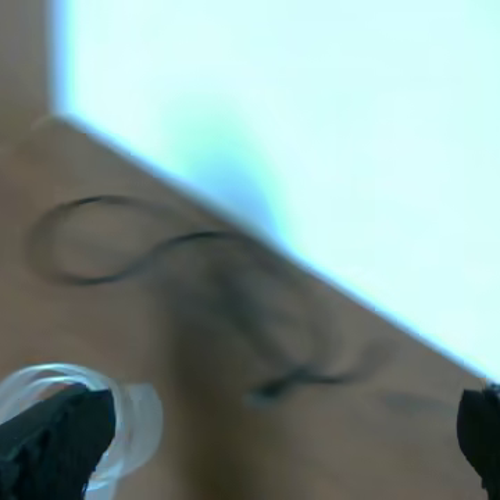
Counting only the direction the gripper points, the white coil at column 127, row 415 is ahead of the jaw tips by 21.9 centimeters.
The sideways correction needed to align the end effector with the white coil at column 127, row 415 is 14.2 centimeters left.
